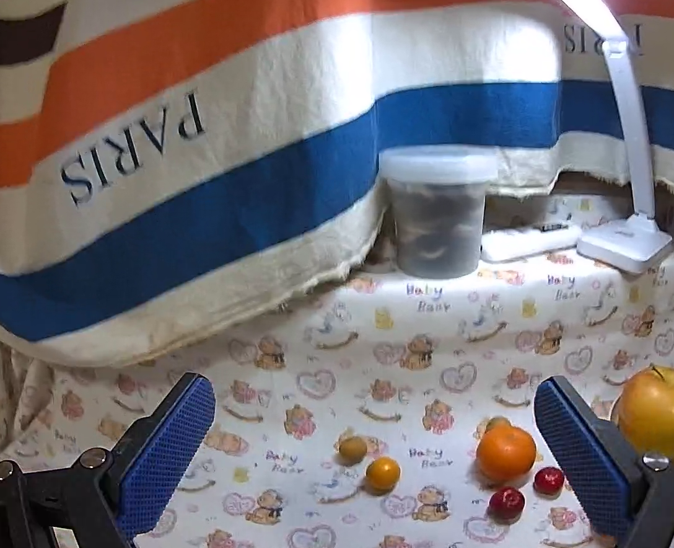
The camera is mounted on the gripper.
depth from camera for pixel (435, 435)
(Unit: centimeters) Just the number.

32.5

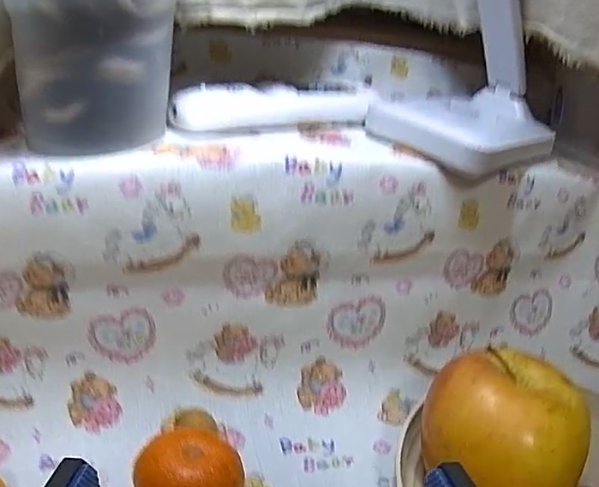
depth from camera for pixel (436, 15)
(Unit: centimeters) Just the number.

33.7

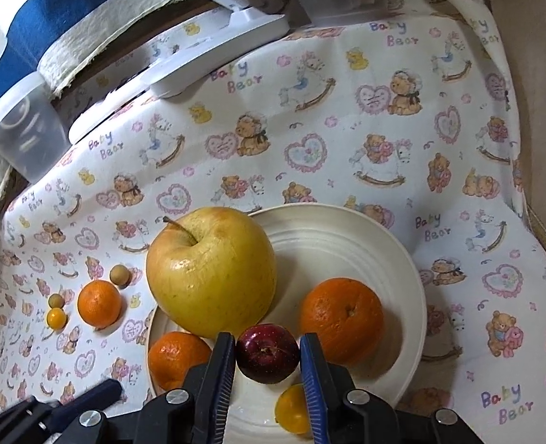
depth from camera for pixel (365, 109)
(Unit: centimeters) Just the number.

21.5

